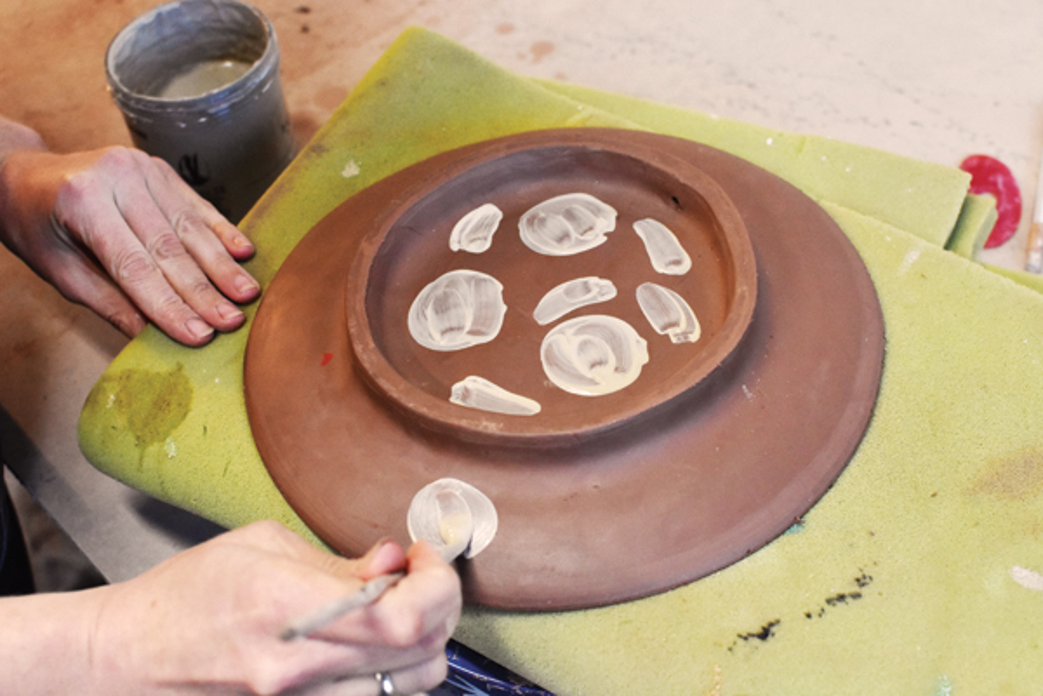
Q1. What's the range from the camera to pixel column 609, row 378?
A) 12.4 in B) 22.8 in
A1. B

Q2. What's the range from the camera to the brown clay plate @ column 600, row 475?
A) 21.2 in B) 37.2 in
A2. A

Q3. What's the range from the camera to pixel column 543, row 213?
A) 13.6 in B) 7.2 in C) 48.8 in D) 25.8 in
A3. D

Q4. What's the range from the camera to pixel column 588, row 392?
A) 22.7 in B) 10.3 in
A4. A

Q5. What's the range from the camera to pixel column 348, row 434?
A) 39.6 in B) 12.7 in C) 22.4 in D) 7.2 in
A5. C

